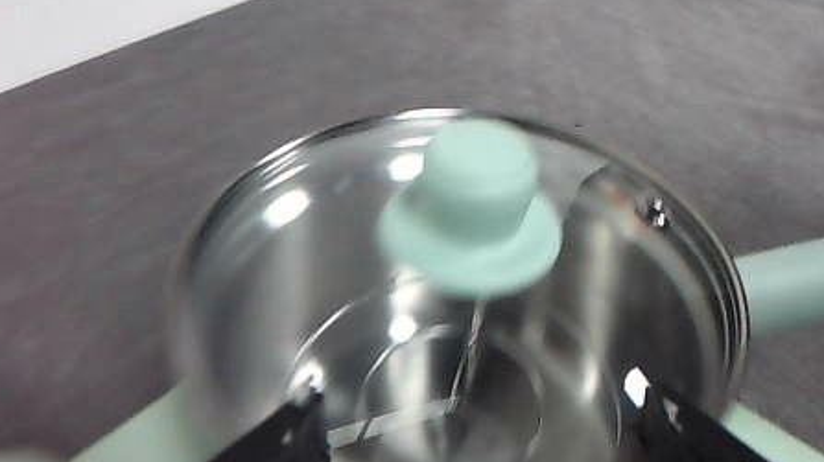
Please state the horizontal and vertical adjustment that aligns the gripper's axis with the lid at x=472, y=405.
left by 5mm / down by 59mm
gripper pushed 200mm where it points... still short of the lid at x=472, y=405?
no
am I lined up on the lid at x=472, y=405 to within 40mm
no
